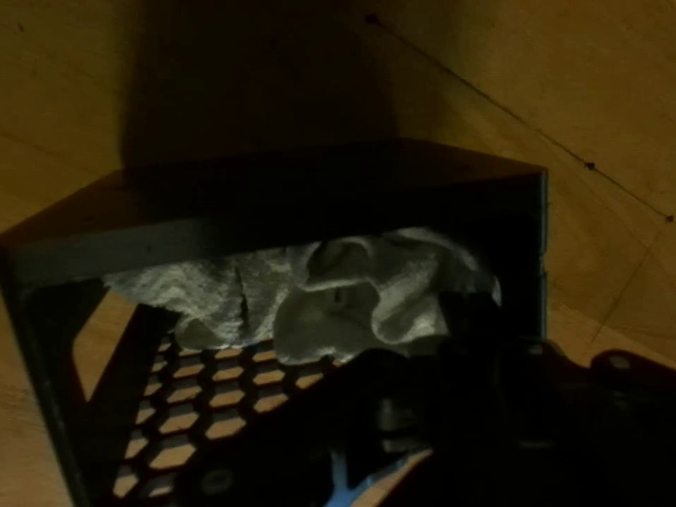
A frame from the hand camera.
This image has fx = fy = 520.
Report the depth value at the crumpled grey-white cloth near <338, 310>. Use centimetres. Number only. 19.4
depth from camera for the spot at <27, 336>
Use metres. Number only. 0.118
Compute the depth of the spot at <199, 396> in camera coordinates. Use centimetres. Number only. 18.3
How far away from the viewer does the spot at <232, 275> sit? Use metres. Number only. 0.187
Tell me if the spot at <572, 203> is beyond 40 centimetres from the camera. Nope.
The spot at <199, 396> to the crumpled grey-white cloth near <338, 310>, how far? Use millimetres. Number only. 57
